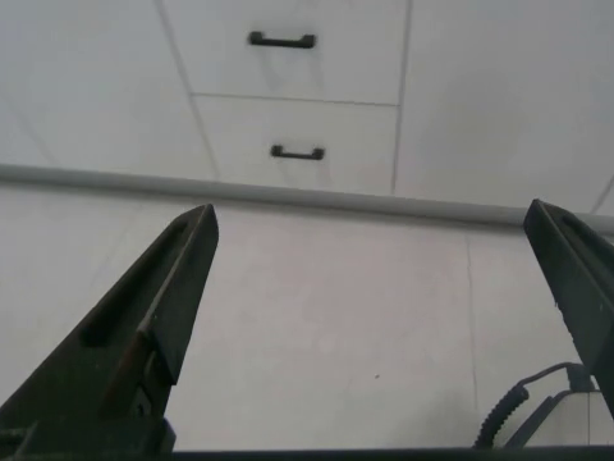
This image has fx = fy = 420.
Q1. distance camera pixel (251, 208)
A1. 1022 mm.

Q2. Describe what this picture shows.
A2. A robot gripper's dark fingers frame a pale, mostly empty surface, with white drawer fronts that have dark pulls beyond it and a black cable-like object at the lower right.

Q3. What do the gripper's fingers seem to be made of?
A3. They seem to be made of dark plastic or a similar hard material.

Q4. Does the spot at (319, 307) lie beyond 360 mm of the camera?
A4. Yes.

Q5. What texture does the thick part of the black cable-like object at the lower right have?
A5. Ridged, like a coil

